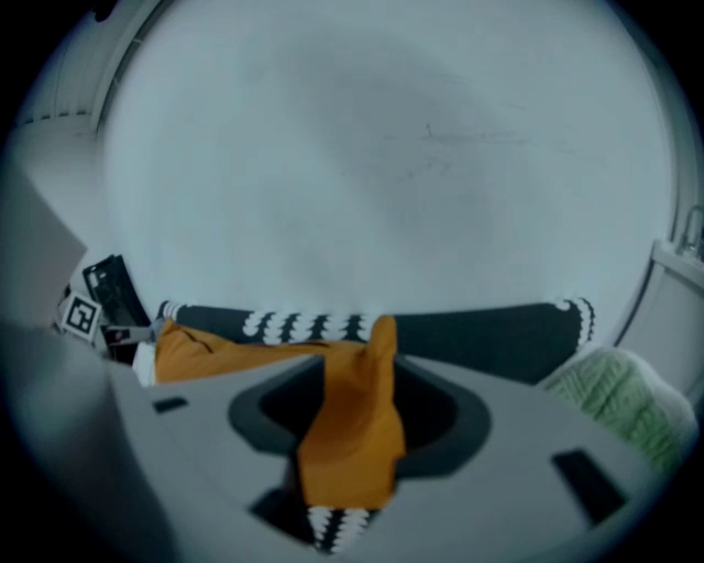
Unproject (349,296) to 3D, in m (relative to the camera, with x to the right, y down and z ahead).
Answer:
(-0.014, 0.038, 0.308)

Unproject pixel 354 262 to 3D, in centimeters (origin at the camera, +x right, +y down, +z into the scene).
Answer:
(-0.4, -2.4, 28.2)

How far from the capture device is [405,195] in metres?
0.224

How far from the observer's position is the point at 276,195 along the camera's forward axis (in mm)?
261

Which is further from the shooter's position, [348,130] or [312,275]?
[312,275]

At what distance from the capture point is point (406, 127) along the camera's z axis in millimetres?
182

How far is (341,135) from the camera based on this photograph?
0.670ft

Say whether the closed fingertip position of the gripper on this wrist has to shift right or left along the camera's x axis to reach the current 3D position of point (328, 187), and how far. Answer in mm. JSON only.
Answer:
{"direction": "left", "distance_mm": 38}

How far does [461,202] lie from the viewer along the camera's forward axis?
209mm

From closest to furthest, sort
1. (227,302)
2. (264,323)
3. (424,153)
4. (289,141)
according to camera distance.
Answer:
(424,153)
(289,141)
(264,323)
(227,302)

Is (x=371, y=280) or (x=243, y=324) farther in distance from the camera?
(x=243, y=324)

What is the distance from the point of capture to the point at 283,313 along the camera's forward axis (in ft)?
1.121

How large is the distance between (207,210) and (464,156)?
0.524 metres

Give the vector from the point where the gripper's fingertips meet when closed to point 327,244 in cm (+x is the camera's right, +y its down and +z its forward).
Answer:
(-4.4, -10.7, 17.3)

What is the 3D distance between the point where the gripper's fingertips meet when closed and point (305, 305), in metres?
0.254

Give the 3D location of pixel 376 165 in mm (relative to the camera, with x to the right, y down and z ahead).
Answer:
(29, -161, 215)

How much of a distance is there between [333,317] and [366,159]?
275mm

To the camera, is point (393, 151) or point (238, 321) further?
point (238, 321)

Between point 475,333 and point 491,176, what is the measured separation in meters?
0.252

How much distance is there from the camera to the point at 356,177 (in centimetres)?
22.8

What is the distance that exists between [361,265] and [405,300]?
0.101m

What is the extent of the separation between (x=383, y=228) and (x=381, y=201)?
0.040 m

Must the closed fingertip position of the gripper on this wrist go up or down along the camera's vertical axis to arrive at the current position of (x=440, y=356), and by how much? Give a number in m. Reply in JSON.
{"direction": "down", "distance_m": 0.076}

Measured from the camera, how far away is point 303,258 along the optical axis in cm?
29.9

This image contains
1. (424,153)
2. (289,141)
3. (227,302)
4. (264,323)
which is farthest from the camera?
(227,302)

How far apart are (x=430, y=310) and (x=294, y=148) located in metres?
0.365

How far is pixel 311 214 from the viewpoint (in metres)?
0.264
